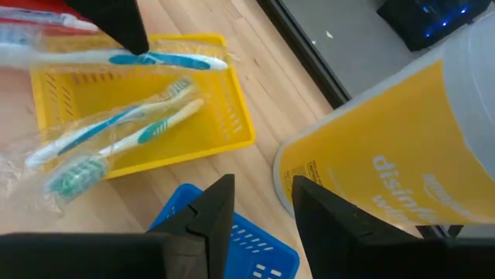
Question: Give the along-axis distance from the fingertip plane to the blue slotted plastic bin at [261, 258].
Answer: The remaining forward travel before the fingers are even with the blue slotted plastic bin at [261, 258] is 7.9 cm.

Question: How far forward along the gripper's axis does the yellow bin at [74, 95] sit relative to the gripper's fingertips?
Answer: In the pointing direction, the distance still to close between the jaws and the yellow bin at [74, 95] is 12.9 cm.

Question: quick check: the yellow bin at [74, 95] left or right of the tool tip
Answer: The side of the gripper that the yellow bin at [74, 95] is on is the left.

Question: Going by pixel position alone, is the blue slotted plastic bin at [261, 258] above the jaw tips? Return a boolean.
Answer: False.

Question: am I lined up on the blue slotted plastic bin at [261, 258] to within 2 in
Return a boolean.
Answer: False

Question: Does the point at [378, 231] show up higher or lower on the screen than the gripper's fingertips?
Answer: The point at [378, 231] is lower in the 2D image.

